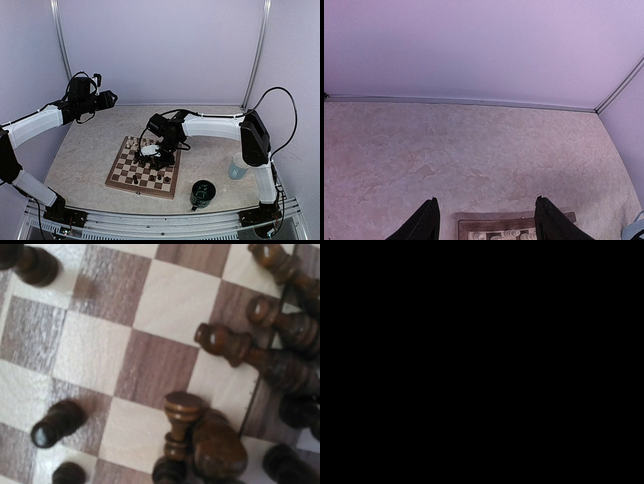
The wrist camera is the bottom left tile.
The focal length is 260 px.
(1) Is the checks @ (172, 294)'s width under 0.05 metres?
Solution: Yes
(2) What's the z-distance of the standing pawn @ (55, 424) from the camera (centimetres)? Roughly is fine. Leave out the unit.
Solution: 9
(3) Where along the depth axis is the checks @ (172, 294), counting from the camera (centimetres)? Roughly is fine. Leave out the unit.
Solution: 10
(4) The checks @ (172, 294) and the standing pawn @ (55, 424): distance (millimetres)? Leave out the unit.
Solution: 70
